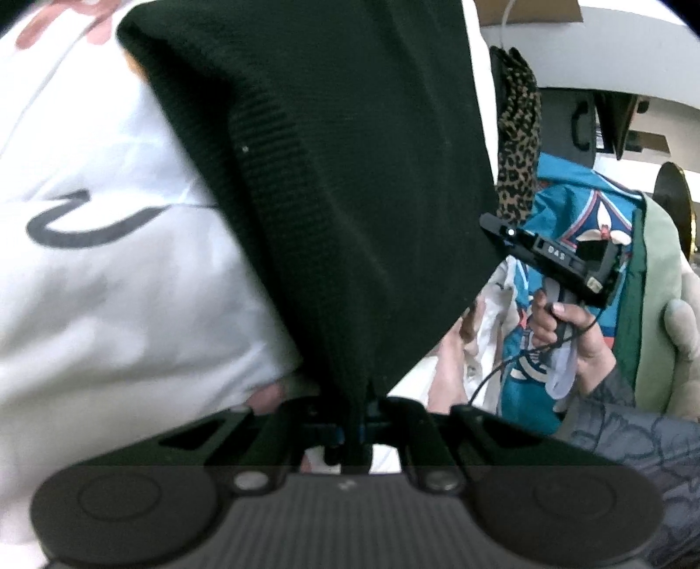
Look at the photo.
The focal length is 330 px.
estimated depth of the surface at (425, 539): 39 mm
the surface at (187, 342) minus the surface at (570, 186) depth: -442 mm
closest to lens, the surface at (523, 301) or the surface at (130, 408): the surface at (130, 408)
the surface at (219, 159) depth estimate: 80 mm
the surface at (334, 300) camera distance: 98 mm
